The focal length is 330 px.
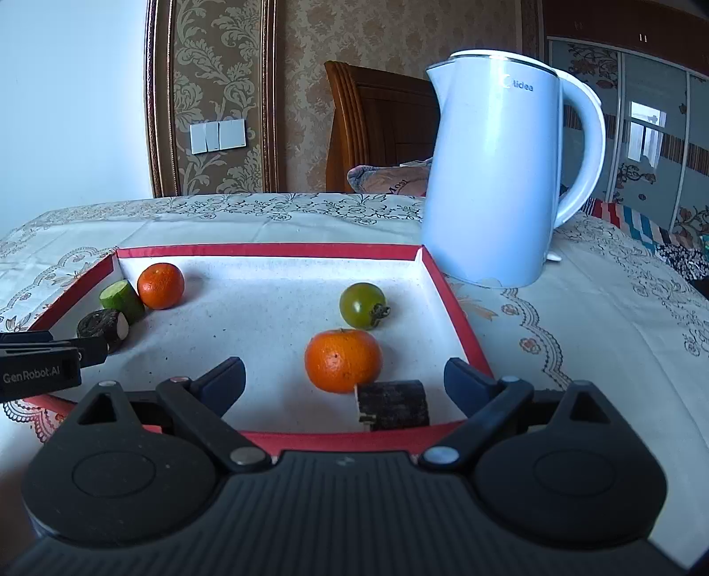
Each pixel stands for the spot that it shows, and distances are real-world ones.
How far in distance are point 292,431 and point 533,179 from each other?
295 mm

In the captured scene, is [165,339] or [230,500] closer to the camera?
[230,500]

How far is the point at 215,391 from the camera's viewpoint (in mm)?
97

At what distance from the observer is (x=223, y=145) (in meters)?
0.90

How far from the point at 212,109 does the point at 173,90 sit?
14.1 centimetres

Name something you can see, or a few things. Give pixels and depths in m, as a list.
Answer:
- red-rimmed tray [266,251]: 0.297 m
- white electric kettle [501,173]: 0.273 m
- green tomato [362,305]: 0.228 m
- dark block [394,404]: 0.145 m

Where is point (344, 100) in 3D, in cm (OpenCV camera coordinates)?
(-0.1, -63.6, 104.9)

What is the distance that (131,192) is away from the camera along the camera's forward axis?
79.8cm

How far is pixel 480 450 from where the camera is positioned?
0.06m

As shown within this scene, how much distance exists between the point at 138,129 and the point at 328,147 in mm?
716

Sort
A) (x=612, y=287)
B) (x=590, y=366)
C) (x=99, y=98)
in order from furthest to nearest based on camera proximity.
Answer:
(x=99, y=98)
(x=612, y=287)
(x=590, y=366)

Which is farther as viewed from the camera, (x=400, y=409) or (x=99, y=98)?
(x=99, y=98)

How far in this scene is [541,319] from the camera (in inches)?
10.11

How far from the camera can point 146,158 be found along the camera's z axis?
77.3 cm

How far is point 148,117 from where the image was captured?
0.71 metres

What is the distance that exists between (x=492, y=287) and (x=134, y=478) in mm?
328

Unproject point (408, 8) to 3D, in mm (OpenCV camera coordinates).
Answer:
(303, -1283, 1148)

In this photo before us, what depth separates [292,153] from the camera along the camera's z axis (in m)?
1.12
